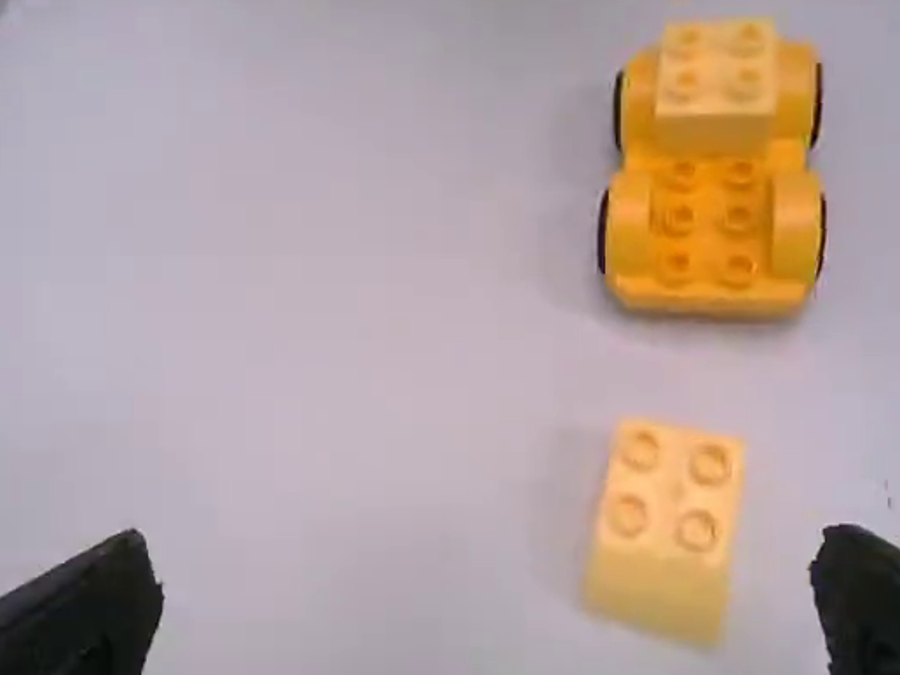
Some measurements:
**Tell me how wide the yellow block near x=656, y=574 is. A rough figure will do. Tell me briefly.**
roughly 3 centimeters

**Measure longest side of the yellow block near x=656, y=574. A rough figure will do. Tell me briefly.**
Maybe 5 centimeters.

